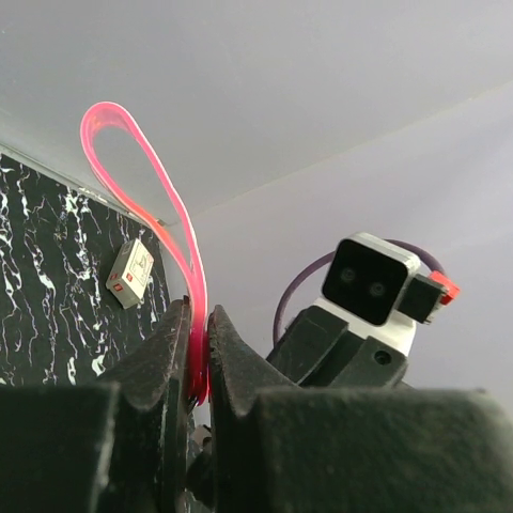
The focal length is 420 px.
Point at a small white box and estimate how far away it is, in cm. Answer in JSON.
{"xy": [131, 269], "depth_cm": 68.0}
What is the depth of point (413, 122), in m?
0.762
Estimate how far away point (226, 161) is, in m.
0.769
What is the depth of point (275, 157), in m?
0.784
